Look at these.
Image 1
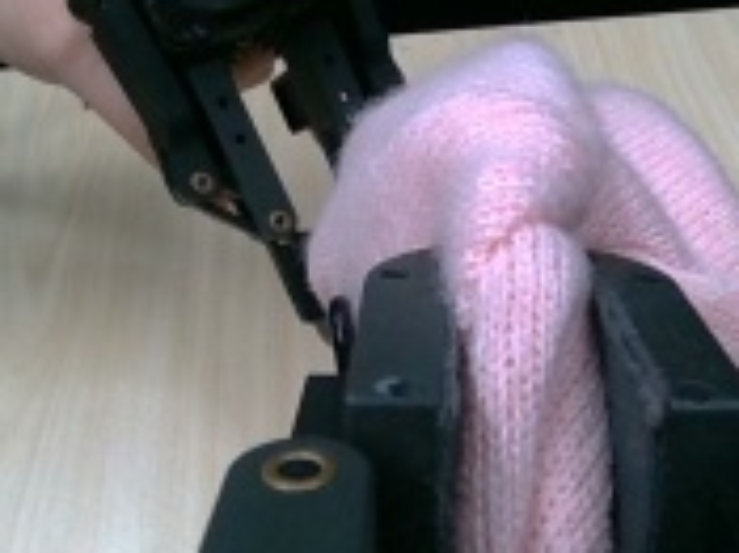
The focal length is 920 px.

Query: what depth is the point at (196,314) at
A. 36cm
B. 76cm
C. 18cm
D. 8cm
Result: A
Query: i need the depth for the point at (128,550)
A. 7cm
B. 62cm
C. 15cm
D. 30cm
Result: D
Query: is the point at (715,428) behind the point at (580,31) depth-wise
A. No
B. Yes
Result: A
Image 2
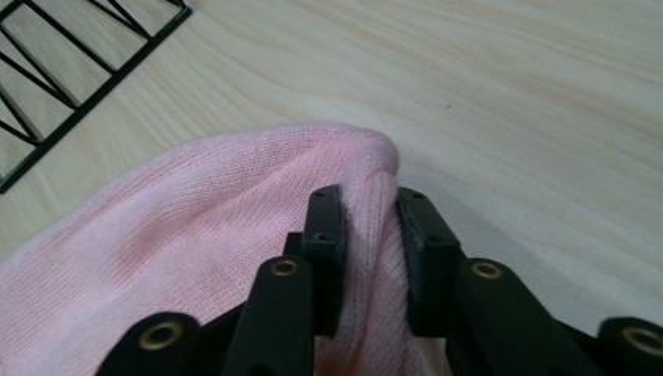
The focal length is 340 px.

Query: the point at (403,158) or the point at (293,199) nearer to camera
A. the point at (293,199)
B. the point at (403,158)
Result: A
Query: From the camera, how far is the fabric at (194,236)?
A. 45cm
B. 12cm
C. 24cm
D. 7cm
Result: B
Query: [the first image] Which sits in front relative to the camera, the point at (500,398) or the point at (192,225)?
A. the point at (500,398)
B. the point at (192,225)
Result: A
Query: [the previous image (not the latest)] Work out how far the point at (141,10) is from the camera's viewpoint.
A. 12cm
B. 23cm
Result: B
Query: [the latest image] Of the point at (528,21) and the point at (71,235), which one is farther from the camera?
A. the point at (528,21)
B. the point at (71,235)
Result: A
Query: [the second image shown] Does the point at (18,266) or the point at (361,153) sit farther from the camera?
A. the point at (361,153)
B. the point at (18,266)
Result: B
